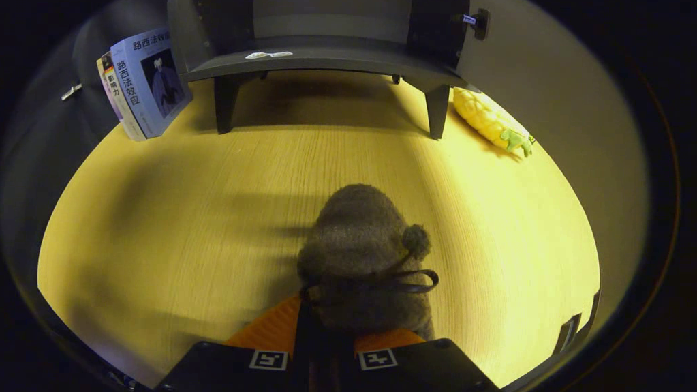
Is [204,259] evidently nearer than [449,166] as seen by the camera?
Yes

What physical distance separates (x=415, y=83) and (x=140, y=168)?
43.8cm

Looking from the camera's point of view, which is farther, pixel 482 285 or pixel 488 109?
pixel 488 109

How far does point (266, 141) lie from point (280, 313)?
248mm

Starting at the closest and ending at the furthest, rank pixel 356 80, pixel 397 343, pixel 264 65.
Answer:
pixel 397 343
pixel 264 65
pixel 356 80

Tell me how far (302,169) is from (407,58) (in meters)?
0.22

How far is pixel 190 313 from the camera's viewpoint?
0.443 feet

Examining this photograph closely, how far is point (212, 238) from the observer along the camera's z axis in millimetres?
186

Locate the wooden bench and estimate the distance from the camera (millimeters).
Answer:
[157,220], 186 millimeters

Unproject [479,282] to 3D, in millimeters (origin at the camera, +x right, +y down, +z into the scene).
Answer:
(136, 98, 182)

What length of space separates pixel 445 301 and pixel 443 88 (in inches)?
11.52

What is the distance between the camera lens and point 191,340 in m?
0.12

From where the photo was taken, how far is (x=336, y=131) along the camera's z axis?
0.30 m

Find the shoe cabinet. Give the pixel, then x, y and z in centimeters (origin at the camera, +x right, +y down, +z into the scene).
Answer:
(320, 50), at (-2.9, -21.4, 22.5)

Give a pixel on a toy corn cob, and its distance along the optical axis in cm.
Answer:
[490, 121], 30.9 cm

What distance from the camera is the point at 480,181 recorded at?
273mm

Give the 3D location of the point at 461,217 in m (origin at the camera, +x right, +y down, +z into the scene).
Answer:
(0.129, 0.027, 0.230)

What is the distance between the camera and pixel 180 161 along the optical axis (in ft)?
0.80

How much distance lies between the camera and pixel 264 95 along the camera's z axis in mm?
363

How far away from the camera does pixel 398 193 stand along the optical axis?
0.798 ft
